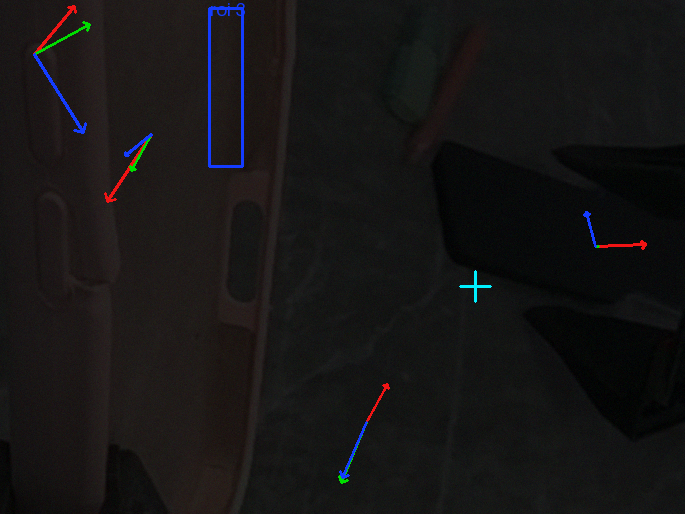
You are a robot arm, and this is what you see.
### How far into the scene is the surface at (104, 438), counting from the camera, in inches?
4.3 inches.

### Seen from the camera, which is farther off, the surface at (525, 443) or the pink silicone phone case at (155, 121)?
The surface at (525, 443).

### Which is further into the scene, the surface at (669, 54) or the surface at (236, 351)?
The surface at (669, 54).

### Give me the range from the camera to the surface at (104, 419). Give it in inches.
4.3 inches.

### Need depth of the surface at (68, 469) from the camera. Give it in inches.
4.3 inches.

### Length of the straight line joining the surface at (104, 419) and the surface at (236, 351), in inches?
2.9 inches.

